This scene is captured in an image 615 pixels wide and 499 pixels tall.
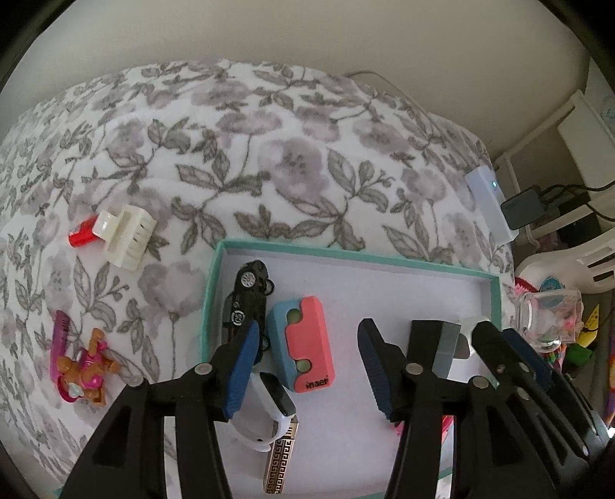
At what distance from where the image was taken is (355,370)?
0.182m

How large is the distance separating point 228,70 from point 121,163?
202 mm

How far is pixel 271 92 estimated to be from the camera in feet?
0.792

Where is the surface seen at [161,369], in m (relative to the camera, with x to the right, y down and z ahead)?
(-0.120, 0.087, 0.155)

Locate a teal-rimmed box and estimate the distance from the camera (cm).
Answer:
(215,276), 15.9 cm

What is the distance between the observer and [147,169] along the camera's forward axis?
190 mm

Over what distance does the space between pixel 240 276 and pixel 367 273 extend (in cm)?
10.9

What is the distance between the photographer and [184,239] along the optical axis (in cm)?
18.3

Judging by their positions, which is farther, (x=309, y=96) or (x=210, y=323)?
(x=309, y=96)

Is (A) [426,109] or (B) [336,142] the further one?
(A) [426,109]

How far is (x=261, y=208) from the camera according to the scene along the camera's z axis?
19.8cm

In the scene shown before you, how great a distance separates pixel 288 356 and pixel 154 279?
0.128 m

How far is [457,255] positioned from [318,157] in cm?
19.3

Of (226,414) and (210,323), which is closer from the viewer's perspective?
(226,414)

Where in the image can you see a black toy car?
(246,303)

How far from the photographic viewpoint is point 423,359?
0.550 ft

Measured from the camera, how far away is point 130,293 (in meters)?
0.163

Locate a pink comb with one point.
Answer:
(59, 342)

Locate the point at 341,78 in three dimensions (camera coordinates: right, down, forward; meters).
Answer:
(0.053, -0.283, 0.275)

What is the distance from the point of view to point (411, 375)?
70mm
